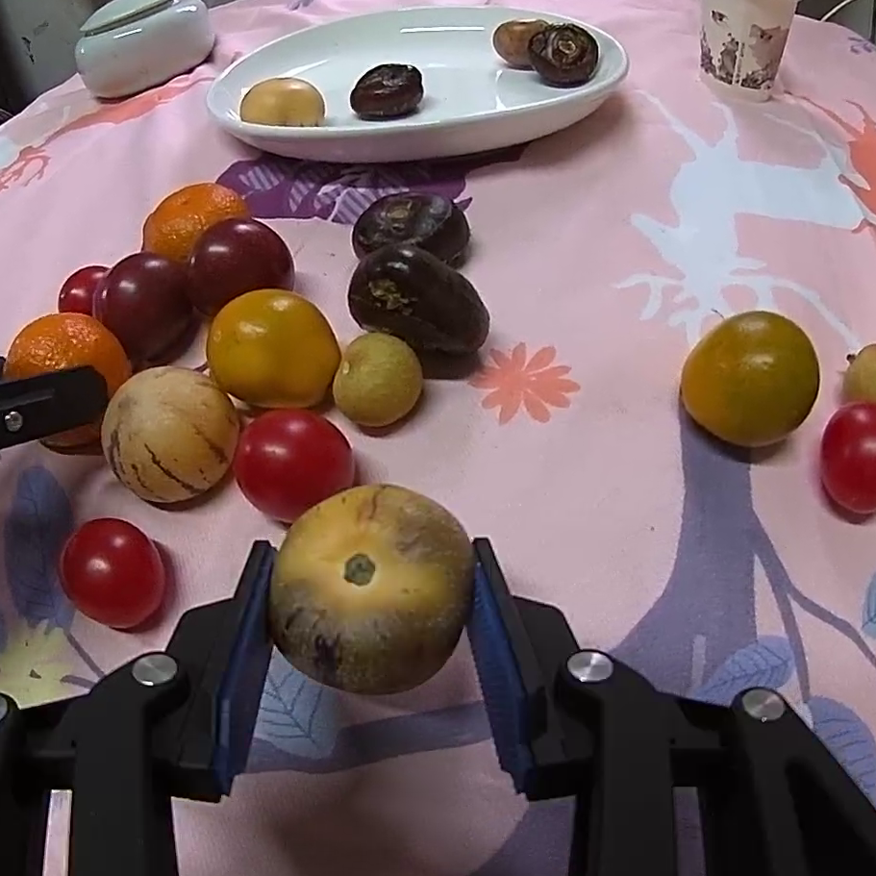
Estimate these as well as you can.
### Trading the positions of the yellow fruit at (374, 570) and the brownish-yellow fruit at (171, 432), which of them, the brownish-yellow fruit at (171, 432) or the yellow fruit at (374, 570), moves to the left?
the yellow fruit

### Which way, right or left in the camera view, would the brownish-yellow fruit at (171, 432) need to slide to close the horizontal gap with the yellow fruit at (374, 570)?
right

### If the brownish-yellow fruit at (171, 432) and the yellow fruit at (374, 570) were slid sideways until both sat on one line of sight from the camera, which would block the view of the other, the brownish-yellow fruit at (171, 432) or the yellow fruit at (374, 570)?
the yellow fruit

